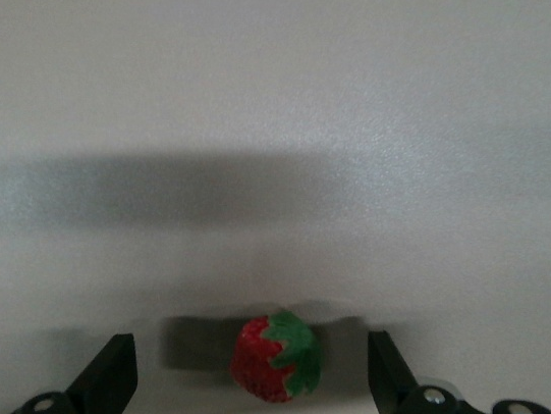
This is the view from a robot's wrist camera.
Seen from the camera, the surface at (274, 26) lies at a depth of 0.152 meters.
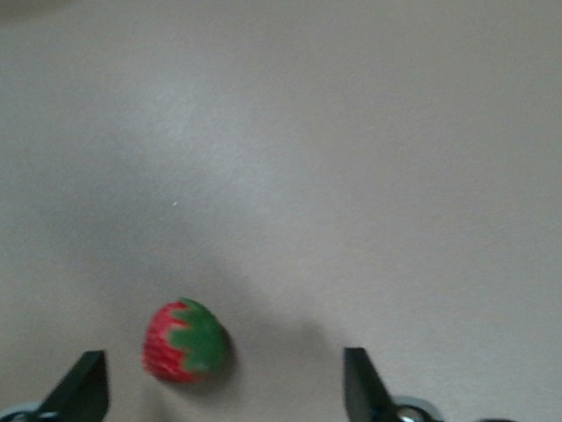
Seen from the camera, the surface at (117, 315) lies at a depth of 0.181 meters.
